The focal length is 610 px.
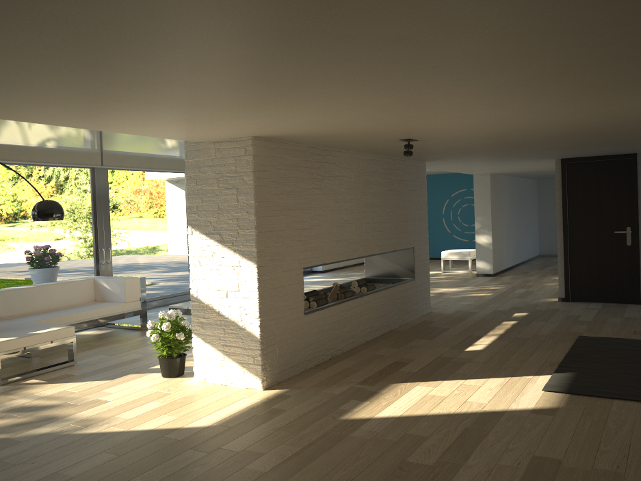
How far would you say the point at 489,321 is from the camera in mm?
7114

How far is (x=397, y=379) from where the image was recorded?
15.9 ft

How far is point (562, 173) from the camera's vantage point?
8.16 meters

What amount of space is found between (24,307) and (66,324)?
22.4 inches

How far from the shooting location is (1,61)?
7.26ft

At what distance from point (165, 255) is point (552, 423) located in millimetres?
6925

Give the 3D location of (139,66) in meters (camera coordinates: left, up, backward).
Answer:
(0.71, 0.68, -2.35)

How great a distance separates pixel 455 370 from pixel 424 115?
2253 millimetres

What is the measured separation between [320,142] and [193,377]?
2270 millimetres

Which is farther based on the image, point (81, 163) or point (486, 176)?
point (486, 176)

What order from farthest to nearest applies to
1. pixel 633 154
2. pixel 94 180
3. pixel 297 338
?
pixel 94 180 → pixel 633 154 → pixel 297 338

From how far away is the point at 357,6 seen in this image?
1.75 m

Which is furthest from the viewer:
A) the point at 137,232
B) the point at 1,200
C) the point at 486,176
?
the point at 486,176

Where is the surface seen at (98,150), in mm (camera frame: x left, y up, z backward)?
(3030, 1232, -8275)

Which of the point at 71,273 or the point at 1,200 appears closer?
the point at 1,200

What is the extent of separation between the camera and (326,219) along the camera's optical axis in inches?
220

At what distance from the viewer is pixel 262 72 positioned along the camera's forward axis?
2.54m

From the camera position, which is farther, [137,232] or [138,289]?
[137,232]

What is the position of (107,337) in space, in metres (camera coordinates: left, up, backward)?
(2.45, -1.12, -7.05)

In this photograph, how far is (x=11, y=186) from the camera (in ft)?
23.9

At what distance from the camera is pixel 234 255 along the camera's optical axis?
4.76 m

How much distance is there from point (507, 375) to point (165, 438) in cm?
267

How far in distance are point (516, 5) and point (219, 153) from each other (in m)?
3.29
